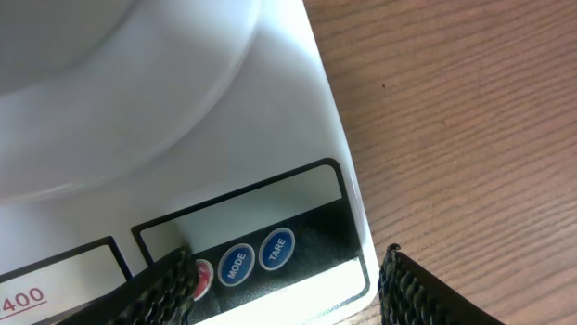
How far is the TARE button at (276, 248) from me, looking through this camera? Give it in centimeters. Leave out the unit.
10.1
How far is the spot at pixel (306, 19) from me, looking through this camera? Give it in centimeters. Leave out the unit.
9.8
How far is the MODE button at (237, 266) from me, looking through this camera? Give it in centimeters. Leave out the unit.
9.9
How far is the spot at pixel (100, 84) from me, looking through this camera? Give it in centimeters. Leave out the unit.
7.1
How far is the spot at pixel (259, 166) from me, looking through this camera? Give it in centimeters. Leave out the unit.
9.5
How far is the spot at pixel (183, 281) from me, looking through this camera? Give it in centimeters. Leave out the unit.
9.2
